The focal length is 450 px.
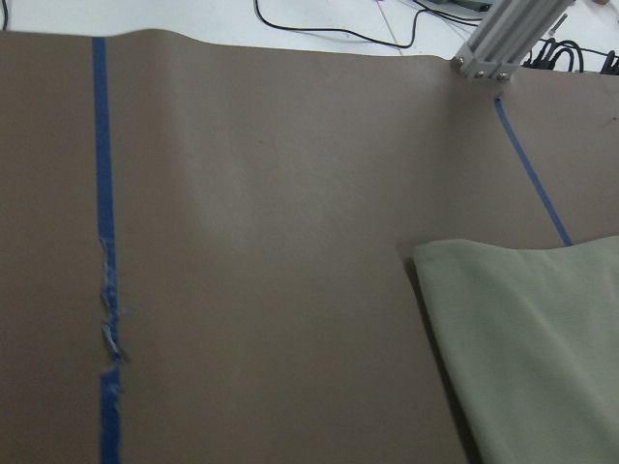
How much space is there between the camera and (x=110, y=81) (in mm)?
359

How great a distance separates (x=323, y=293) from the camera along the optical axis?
1.058 feet

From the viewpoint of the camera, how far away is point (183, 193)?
328mm

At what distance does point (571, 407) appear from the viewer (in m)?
0.33

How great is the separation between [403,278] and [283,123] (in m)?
0.17

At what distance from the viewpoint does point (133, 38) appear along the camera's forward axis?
38.6cm

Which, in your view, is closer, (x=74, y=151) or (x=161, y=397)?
(x=161, y=397)

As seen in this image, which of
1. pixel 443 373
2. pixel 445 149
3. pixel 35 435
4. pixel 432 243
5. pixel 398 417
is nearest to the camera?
pixel 35 435

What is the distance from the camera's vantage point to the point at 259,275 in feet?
1.03

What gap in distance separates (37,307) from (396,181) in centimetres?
28.5

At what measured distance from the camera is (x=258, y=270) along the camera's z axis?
0.32m

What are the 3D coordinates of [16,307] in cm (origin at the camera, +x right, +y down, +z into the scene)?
(-17.1, 4.3, 26.1)

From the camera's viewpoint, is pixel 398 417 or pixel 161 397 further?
pixel 398 417

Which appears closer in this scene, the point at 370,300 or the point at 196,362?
the point at 196,362

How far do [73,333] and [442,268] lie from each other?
26.7 cm

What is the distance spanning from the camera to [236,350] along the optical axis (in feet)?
0.94

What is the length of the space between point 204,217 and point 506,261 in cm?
25.5

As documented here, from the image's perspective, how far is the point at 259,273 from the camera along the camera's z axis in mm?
316

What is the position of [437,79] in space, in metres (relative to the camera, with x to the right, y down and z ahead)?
(0.138, -0.167, 0.485)

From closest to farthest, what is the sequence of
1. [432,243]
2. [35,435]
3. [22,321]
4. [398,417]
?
[35,435], [22,321], [398,417], [432,243]

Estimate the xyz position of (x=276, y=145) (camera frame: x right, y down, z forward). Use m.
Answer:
(-0.028, -0.075, 0.376)

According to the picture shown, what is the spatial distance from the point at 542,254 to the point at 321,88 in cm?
25.3

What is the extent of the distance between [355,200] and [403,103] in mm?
140
